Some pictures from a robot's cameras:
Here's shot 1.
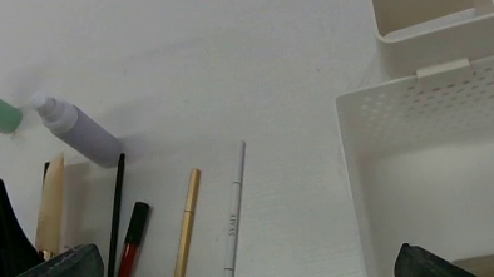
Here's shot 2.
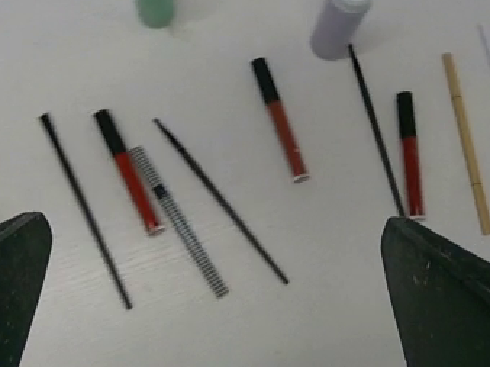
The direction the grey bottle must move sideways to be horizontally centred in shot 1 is right.
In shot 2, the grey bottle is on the right.
